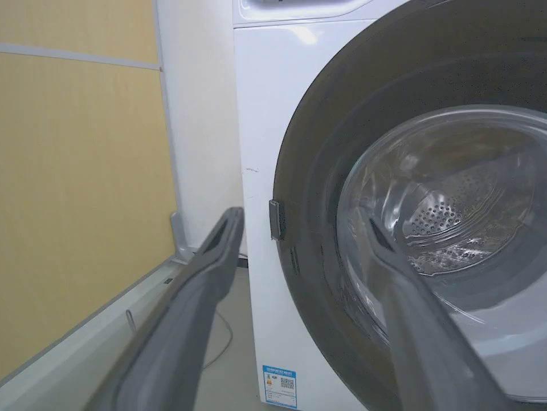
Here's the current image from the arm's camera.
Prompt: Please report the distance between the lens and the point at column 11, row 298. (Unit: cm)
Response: 66.4cm

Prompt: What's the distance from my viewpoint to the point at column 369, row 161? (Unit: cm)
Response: 37.4cm

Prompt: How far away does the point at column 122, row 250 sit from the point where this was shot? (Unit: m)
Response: 0.934m

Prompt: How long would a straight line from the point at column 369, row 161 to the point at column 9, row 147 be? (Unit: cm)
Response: 73.2cm

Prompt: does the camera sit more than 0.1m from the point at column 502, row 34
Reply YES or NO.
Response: YES

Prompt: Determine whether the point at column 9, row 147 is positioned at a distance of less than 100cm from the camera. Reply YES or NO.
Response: YES

